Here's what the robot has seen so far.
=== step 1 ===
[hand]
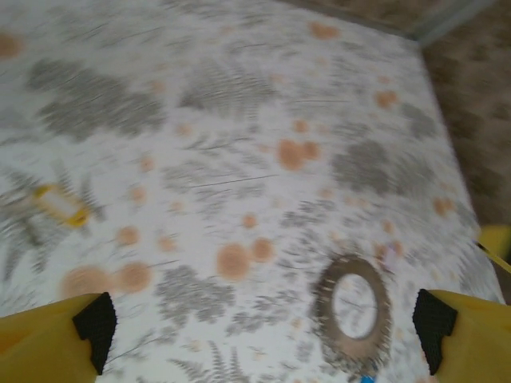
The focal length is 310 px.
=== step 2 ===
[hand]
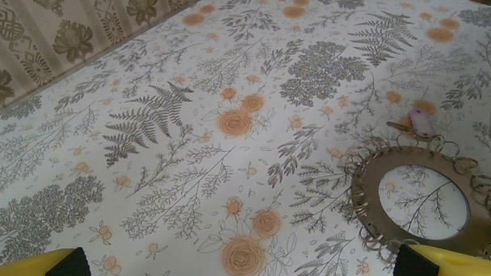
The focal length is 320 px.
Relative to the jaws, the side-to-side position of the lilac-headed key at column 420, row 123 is 22.6 cm right.
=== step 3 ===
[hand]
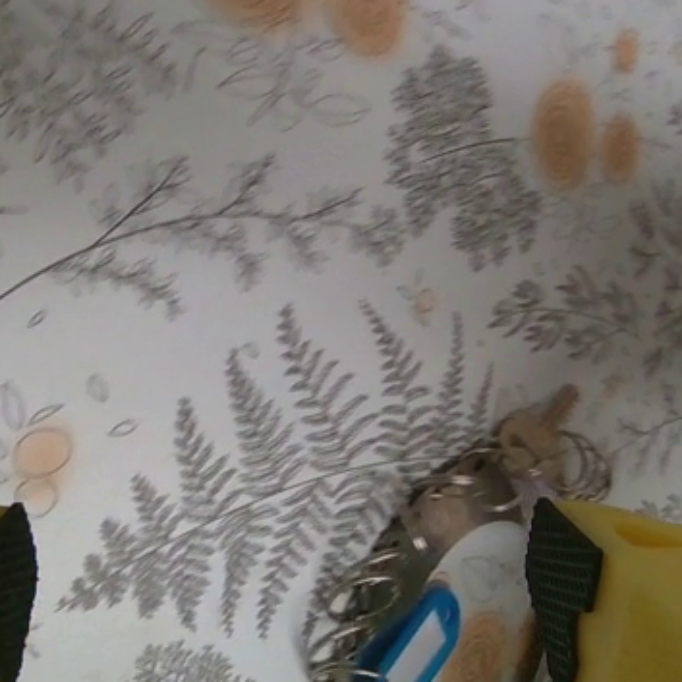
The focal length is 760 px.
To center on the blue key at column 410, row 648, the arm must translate right.
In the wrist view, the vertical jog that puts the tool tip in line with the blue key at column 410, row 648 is 14.6 cm down.
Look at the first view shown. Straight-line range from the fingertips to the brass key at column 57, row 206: 25.7 cm.
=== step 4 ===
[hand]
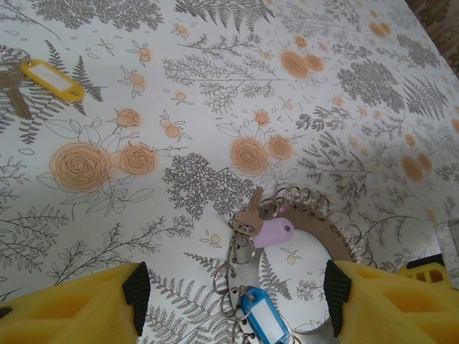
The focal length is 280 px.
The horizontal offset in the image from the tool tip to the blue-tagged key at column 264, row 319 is 2.2 cm right.
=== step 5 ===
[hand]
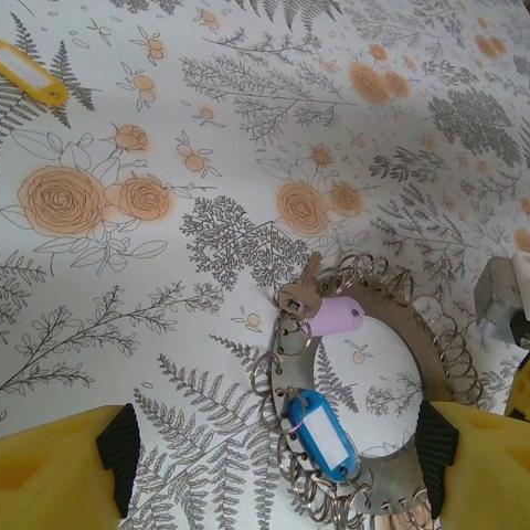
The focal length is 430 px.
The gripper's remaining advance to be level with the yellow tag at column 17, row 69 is 18.1 cm.
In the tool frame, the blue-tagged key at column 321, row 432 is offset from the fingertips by 2.5 cm right, 10.5 cm down and 9.5 cm forward.
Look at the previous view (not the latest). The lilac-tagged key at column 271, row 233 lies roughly 15.8 cm from the fingertips.
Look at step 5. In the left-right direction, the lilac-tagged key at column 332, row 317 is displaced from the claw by 3.6 cm right.
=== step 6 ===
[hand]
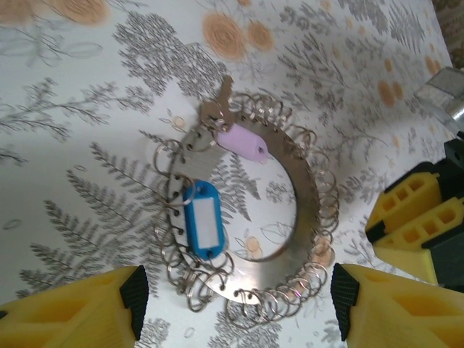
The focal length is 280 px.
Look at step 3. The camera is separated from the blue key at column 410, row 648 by 24.1 cm.
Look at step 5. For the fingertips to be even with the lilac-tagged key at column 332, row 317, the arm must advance 15.3 cm.
